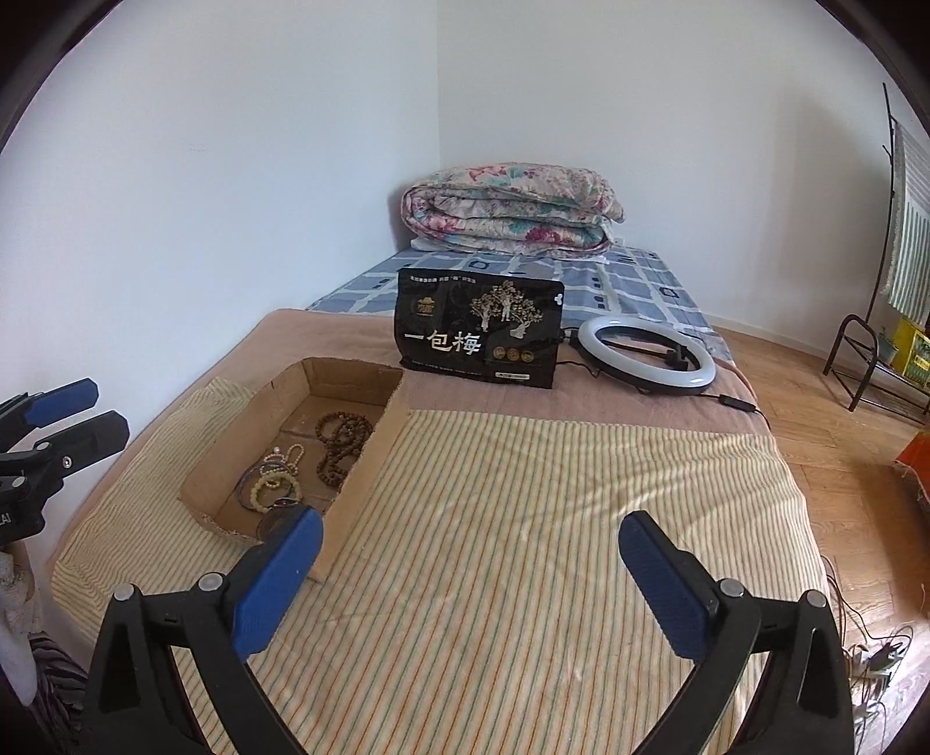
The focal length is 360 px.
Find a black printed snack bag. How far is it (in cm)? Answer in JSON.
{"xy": [476, 326], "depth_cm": 48.6}
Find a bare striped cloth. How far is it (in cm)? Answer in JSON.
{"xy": [479, 614], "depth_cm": 25.2}
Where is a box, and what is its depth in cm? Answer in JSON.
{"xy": [282, 415], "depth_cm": 42.8}
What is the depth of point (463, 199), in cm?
105.9
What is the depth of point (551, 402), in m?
0.472
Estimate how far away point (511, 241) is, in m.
1.120
